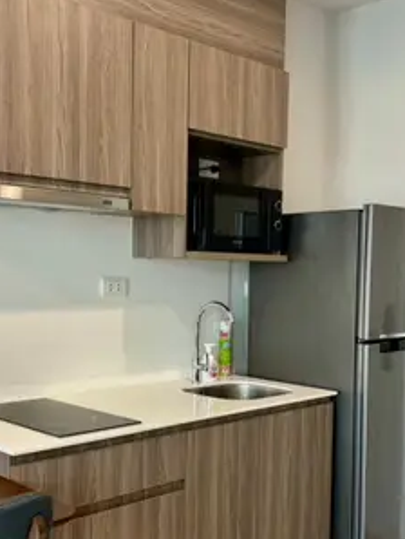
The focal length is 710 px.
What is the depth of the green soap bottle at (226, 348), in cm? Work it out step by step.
Endpoints: (225, 320), (225, 378)
Actual size ~ 25.7 cm
Size in pixels = 378 - 320 = 58 px
Depth = focal length * actual size / size in pixels = 710 * 25.7 / 58 = 314.6 cm
